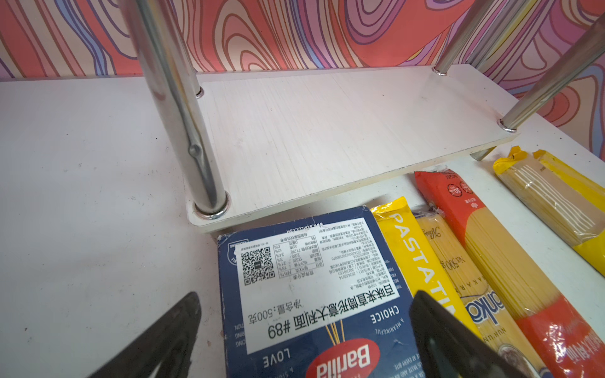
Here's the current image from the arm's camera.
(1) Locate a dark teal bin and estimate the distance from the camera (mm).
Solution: No dark teal bin in view, so I can't say.
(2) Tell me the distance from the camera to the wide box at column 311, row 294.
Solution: The wide box at column 311, row 294 sits about 151 mm away.
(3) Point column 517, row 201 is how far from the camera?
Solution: 363 mm.
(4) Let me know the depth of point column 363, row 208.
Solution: Maybe 203 mm.
